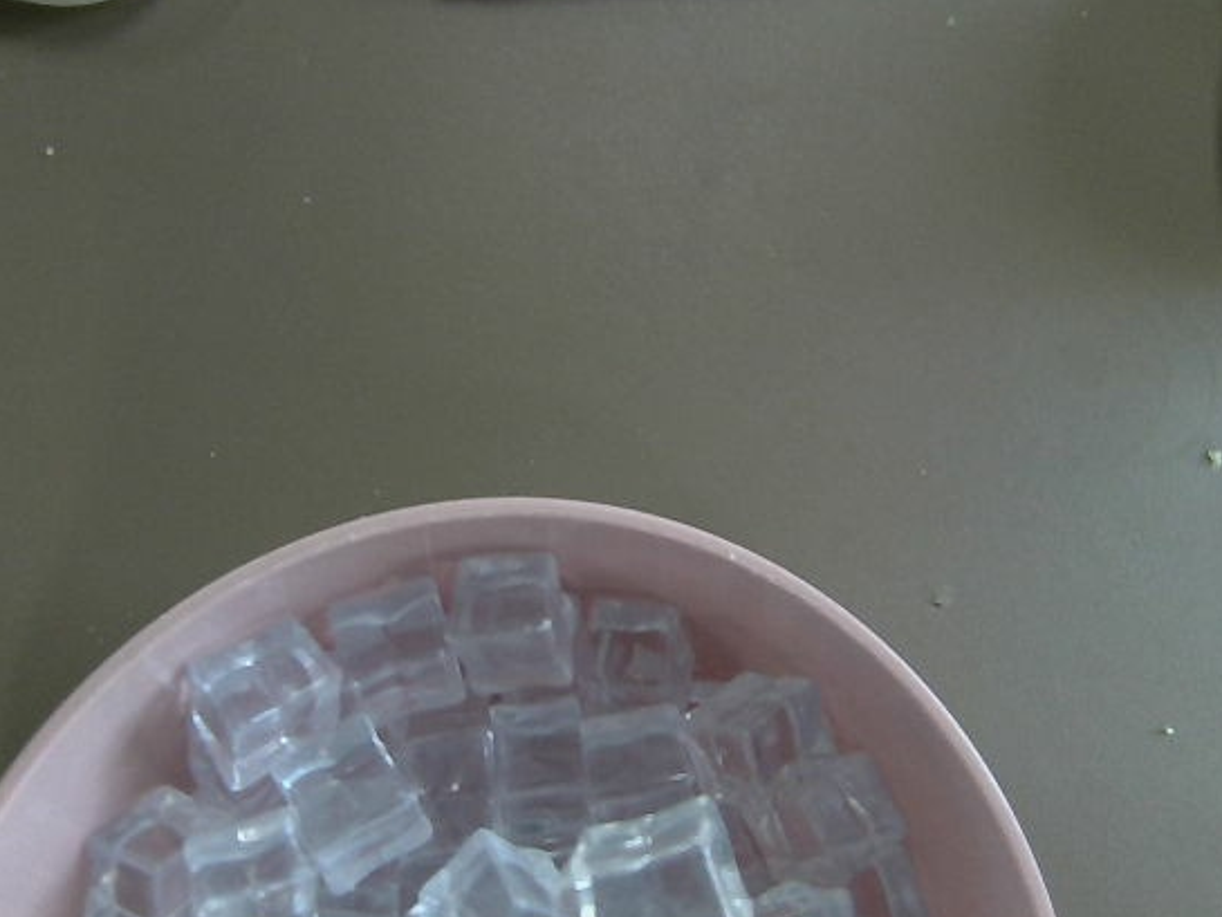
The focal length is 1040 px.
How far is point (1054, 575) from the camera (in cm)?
30.2
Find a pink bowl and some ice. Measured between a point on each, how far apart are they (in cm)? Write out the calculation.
Pink bowl: pixel (10, 902), depth ≈ 18.3 cm
Ice: pixel (662, 906), depth ≈ 17.8 cm
Gap in the image plane ≈ 11.5 cm
Depth gap = 18.3 - 17.8 = 0.5 cm
Straight-line distance = √(gap in the image plane² + depth gap²) = √(11.5² + 0.5²) = 11.5 cm
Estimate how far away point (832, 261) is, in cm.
31.1
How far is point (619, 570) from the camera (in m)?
0.21
